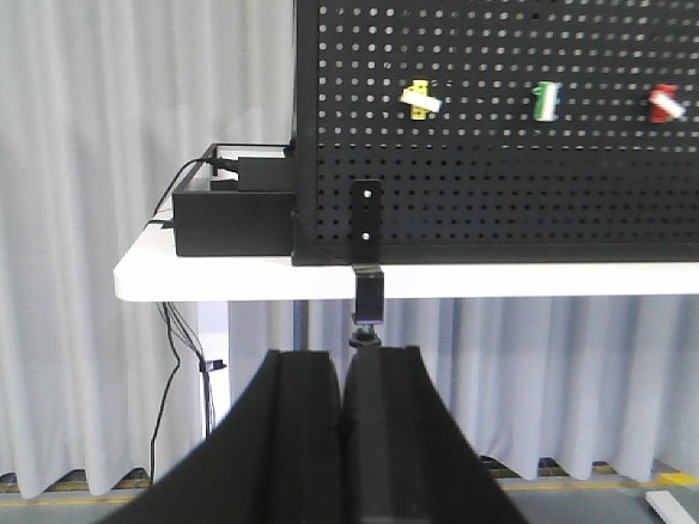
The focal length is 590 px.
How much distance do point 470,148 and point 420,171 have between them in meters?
0.056

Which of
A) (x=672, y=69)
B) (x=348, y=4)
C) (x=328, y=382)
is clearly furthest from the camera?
(x=672, y=69)

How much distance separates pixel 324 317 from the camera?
1398 mm

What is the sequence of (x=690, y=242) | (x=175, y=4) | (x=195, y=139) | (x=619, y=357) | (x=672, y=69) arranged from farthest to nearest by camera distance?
(x=619, y=357), (x=195, y=139), (x=175, y=4), (x=690, y=242), (x=672, y=69)

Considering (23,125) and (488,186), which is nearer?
(488,186)

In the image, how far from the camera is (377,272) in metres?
0.611

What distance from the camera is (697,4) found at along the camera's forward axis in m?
0.588

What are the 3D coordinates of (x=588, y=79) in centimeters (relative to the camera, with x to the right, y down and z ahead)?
(24.2, -18.5, 59.9)

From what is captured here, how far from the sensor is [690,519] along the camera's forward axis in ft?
4.876

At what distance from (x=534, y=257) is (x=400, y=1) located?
12.02 inches

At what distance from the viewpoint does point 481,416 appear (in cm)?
156.2

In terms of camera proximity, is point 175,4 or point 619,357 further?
point 619,357

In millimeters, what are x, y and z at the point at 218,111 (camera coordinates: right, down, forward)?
(-286, -328, 1275)

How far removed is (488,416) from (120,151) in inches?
44.39

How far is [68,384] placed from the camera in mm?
1445

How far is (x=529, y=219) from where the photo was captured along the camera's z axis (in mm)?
641

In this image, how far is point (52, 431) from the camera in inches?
58.22

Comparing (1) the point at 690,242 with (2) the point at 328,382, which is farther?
(1) the point at 690,242

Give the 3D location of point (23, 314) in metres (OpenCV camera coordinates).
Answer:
(-0.753, 0.120, 1.369)

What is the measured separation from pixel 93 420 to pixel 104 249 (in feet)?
1.367

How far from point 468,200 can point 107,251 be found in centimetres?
100.7

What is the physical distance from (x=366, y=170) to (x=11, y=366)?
1.161 m

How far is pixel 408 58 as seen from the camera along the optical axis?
572mm
